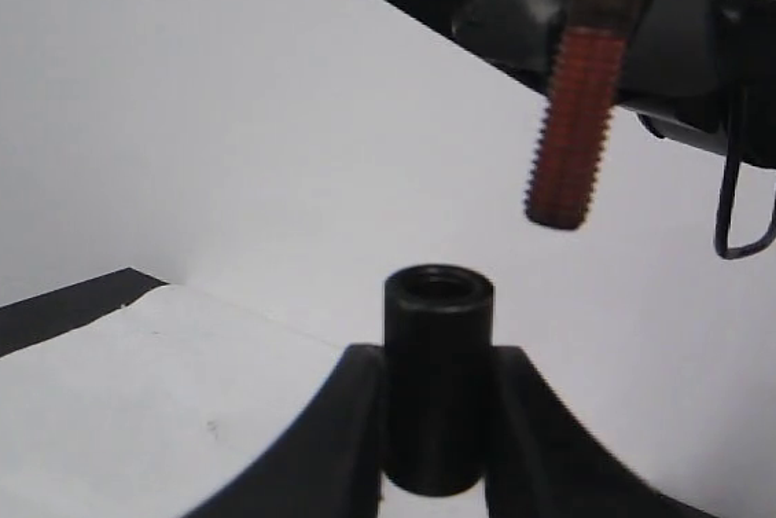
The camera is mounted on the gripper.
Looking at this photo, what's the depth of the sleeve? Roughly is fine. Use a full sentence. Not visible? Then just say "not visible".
Seen from the camera, the sleeve lies at a depth of 0.10 meters.

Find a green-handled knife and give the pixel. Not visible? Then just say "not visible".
not visible

